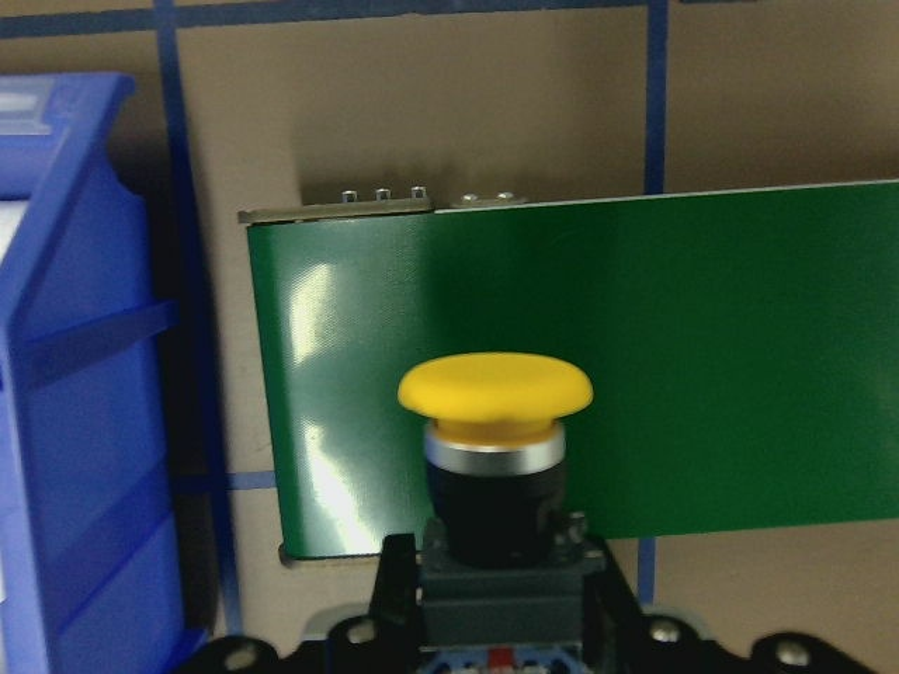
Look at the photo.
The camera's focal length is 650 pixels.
The photo places the yellow button at [485, 399] at a depth of 146 mm.
The longest visible dimension of the yellow button at [485, 399] is 47 mm.
